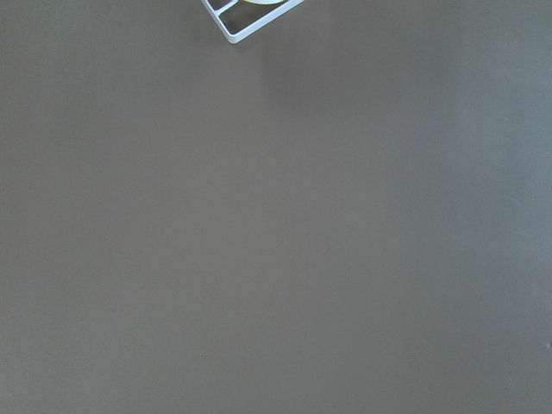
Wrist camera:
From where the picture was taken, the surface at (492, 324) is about 36.6 centimetres away.
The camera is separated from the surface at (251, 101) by 35.5 centimetres.
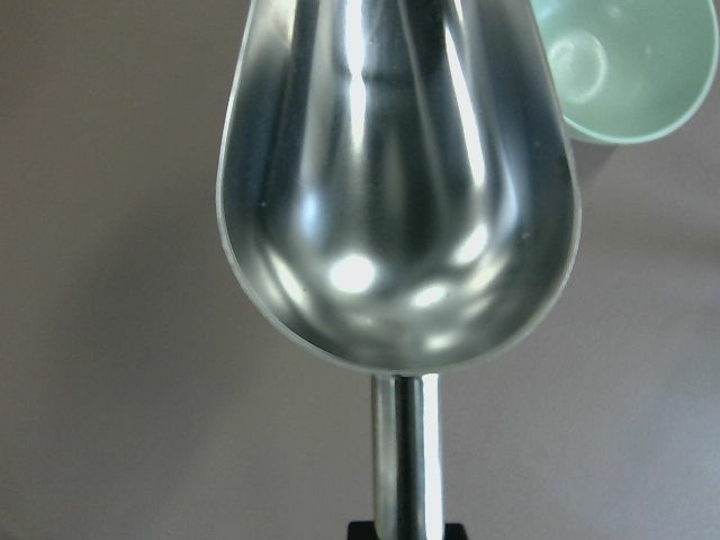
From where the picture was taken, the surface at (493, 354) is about 13.1 centimetres away.
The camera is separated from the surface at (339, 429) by 34.5 centimetres.
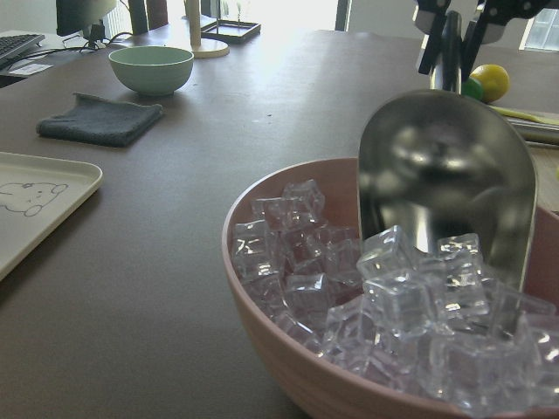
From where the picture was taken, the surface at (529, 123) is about 53.0 centimetres away.
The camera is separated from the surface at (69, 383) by 23.7 centimetres.
